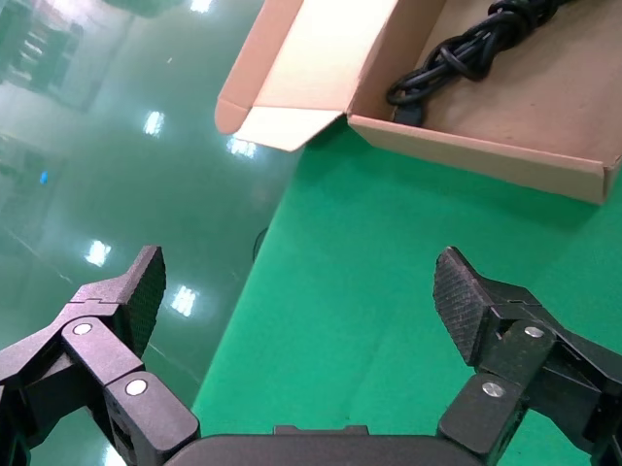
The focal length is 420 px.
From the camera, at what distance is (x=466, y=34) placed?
33.7cm

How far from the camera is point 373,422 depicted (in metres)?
0.326

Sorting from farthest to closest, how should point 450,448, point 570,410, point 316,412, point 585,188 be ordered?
point 316,412, point 585,188, point 570,410, point 450,448

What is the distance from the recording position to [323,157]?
0.407 m

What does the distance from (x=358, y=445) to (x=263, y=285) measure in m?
0.338

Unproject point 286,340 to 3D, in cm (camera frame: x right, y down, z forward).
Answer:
(-2.3, 9.7, 37.9)

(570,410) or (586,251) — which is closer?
(570,410)

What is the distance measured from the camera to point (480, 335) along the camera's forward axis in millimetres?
127

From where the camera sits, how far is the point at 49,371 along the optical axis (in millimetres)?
93

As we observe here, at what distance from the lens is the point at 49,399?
9.3 centimetres

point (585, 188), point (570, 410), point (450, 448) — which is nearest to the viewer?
point (450, 448)

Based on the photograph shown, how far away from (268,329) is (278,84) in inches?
10.51

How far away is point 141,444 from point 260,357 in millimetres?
323

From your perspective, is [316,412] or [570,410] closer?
[570,410]

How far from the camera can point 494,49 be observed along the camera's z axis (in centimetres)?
32.8

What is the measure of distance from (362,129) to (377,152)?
3.8 centimetres

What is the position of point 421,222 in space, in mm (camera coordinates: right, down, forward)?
(86, -8, 343)

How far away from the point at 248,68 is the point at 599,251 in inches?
15.43

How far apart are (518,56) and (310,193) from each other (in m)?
0.197

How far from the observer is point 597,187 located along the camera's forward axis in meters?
0.266

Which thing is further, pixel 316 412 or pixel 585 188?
pixel 316 412

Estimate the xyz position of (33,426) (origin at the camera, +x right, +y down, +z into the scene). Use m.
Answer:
(-0.065, 0.045, 0.092)

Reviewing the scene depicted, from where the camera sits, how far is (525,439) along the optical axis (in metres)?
0.279
